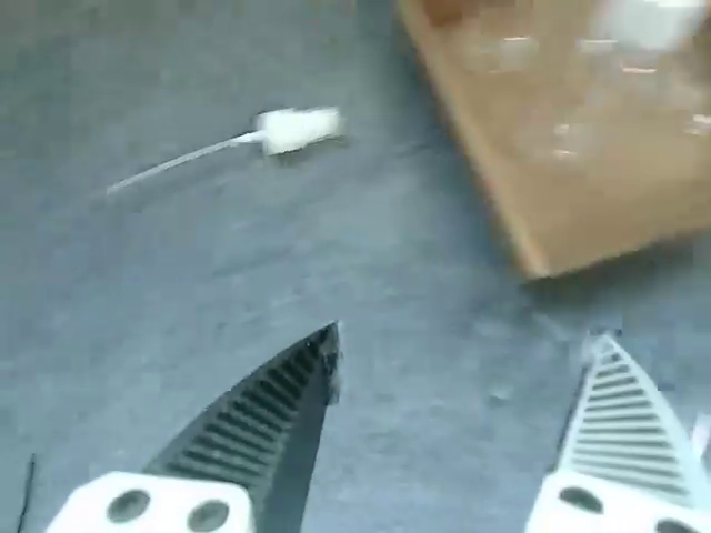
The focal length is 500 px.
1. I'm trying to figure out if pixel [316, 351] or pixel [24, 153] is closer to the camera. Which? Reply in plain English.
In the depth comparison of pixel [316, 351] and pixel [24, 153], the closer one is pixel [316, 351].
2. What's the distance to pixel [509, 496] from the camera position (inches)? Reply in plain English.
In this image, the depth of pixel [509, 496] is roughly 10.2 inches.
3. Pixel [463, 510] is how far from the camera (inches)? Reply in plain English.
From the viewpoint of this photo, pixel [463, 510] is 10.3 inches away.
